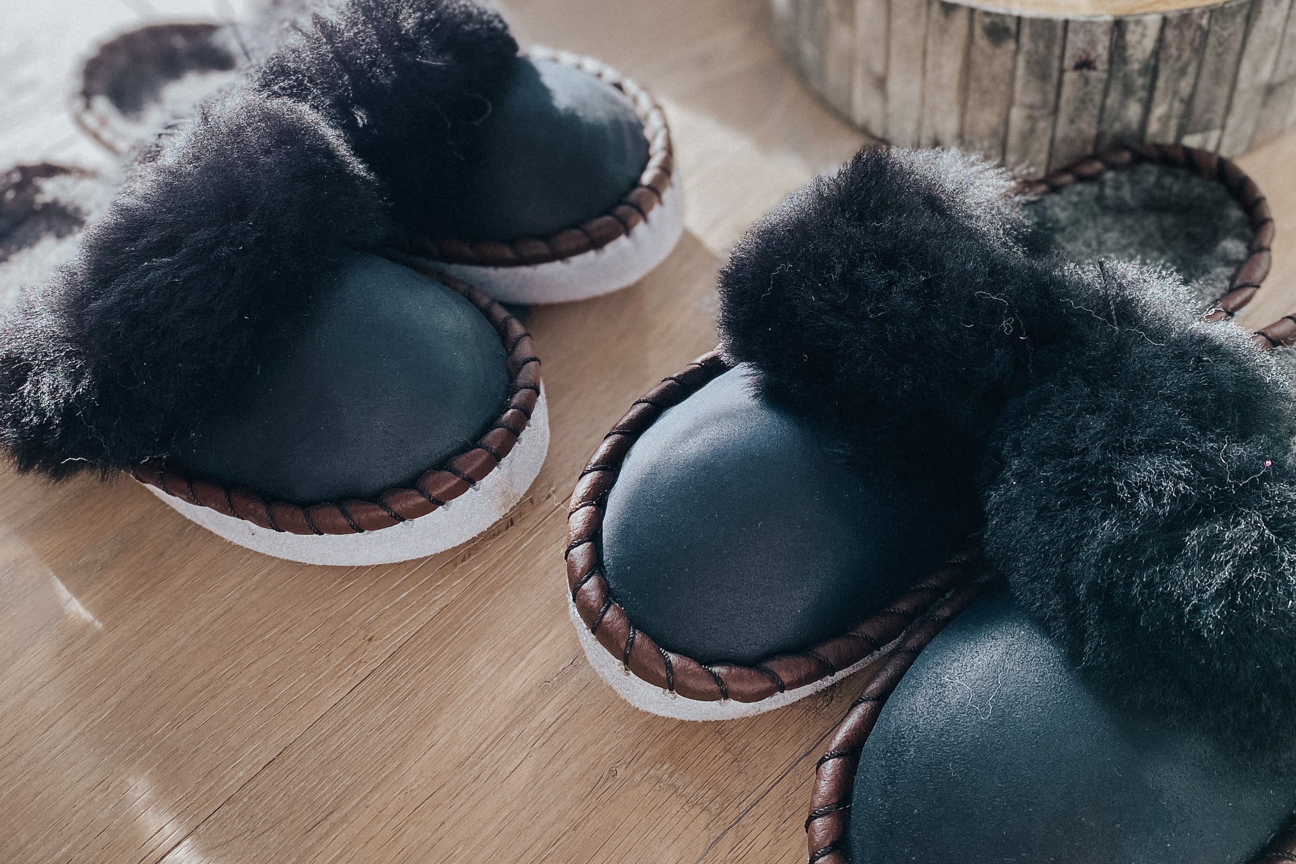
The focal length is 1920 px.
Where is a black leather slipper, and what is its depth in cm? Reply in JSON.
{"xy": [864, 409], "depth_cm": 51.5}
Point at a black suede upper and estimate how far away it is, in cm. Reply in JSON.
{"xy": [1039, 807], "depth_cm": 46.1}
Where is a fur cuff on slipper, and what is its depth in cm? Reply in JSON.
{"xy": [900, 305], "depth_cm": 51.2}
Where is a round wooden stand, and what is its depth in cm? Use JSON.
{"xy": [1061, 38], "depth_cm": 62.3}
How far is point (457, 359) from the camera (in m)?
0.56
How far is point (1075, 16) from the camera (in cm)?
61.7
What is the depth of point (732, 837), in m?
0.53
